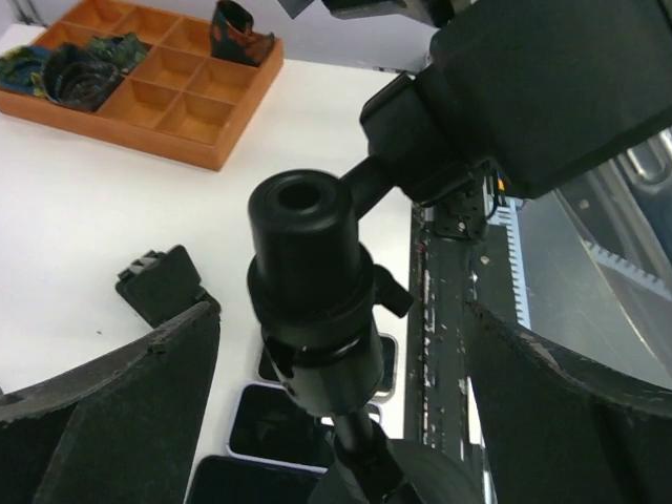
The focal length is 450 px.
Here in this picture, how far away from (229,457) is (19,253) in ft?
1.179

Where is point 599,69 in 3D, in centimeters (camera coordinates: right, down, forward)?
(7.4, -5.1, 12.5)

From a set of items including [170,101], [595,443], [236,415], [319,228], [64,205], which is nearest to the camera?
[595,443]

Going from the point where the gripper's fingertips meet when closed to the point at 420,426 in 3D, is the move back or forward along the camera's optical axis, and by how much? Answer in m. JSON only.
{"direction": "forward", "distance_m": 0.322}

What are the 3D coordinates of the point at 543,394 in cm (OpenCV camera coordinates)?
(4.1, 2.8, 8.8)

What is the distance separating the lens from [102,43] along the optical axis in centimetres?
66.5

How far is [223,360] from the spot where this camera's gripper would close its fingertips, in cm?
38.1

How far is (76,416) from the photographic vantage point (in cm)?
7.1

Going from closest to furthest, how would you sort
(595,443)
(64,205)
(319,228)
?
(595,443)
(319,228)
(64,205)

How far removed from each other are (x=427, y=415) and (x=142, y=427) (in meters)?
0.430

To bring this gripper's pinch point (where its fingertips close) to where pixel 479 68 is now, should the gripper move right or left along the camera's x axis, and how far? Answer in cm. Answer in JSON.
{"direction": "right", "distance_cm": 4.1}

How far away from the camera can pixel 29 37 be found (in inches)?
30.38

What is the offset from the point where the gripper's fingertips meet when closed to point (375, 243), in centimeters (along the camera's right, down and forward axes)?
(5.0, -3.1, 44.2)

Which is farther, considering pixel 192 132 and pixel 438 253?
pixel 192 132

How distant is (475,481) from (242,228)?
15.50 inches

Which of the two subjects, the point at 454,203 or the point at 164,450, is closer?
the point at 164,450

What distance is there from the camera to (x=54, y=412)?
0.066 metres

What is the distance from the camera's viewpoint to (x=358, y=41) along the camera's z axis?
81.1cm

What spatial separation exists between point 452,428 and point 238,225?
13.88 inches

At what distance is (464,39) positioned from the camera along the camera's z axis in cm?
13.1

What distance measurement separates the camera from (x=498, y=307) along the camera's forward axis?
1.793 feet

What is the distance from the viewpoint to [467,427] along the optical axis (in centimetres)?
47.2

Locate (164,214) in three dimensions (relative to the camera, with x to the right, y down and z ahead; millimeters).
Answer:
(-223, -48, 593)

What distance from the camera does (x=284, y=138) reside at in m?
0.680

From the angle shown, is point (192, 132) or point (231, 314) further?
point (192, 132)

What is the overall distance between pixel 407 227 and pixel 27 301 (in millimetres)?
465
